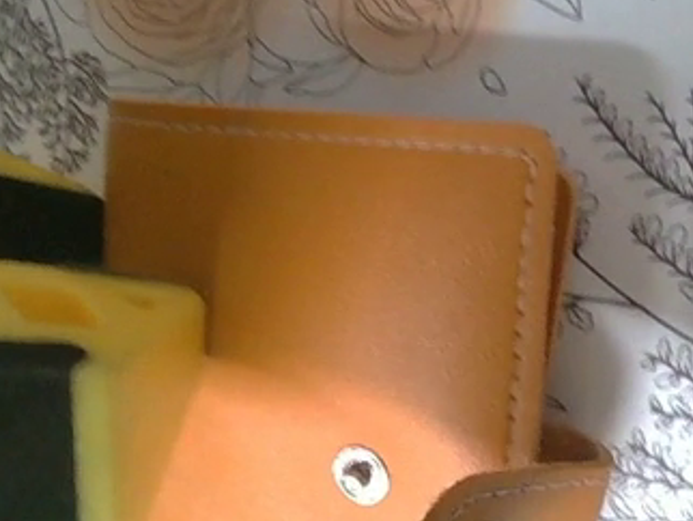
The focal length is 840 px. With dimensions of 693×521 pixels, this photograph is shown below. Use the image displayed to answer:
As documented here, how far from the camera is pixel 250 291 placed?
5.01 inches

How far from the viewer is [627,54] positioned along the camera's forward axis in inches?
4.57

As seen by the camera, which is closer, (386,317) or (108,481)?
(108,481)

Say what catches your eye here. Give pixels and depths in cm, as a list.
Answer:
- card holder (332, 280): 12.0 cm

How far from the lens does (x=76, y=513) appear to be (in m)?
0.095

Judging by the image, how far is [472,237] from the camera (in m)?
0.110

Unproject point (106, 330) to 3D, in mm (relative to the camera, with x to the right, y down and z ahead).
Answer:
(-27, 8, 100)

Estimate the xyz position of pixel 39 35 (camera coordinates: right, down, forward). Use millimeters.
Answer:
(-54, -40, 158)

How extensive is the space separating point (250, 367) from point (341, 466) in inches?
0.79

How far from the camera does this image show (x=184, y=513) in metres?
0.144

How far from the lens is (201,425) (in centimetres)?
13.7

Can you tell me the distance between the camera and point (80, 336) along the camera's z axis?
0.314 ft

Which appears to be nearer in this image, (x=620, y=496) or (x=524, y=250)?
(x=524, y=250)

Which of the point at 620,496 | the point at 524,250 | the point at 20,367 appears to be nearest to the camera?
the point at 20,367

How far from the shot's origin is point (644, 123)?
11.7cm

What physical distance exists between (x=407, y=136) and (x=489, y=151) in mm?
12

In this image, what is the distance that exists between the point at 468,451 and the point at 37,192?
0.077 m

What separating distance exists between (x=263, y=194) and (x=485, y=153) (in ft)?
0.112
